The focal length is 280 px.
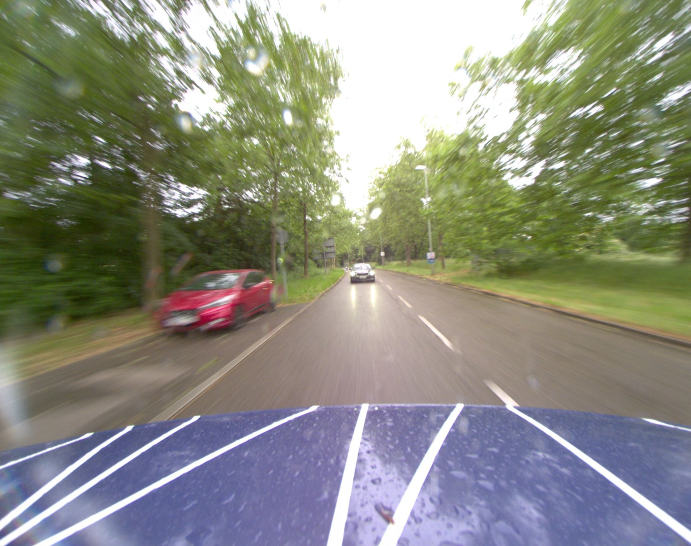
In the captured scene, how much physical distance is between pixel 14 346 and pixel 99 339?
6.47 ft

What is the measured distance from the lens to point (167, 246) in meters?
13.0

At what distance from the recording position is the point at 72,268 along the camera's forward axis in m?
10.9

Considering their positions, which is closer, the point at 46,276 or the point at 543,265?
the point at 46,276

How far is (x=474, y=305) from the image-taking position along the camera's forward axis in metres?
9.10

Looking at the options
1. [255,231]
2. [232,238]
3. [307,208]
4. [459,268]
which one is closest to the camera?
[459,268]

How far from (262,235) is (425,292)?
20.8 m

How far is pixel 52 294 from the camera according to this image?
8.32 m

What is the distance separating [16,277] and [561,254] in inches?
877

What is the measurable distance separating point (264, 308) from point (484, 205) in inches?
497

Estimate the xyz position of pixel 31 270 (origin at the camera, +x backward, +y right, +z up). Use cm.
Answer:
(-955, -972, 11)

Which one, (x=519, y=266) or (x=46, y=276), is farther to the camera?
(x=519, y=266)

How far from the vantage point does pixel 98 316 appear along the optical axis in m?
10.3

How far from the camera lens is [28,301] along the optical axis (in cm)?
803

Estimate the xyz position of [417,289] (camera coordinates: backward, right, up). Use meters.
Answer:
(-14.38, 3.79, -0.85)

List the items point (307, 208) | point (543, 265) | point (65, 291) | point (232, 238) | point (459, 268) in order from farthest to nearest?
point (307, 208)
point (232, 238)
point (459, 268)
point (543, 265)
point (65, 291)

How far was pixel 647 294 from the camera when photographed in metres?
7.19

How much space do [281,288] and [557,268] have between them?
1386cm

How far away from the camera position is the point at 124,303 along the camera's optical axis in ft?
39.0

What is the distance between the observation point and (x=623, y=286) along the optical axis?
27.2 ft

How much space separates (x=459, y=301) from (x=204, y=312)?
26.1 feet

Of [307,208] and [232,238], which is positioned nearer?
[232,238]

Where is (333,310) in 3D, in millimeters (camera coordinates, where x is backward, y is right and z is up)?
(-10045, -362, -1302)
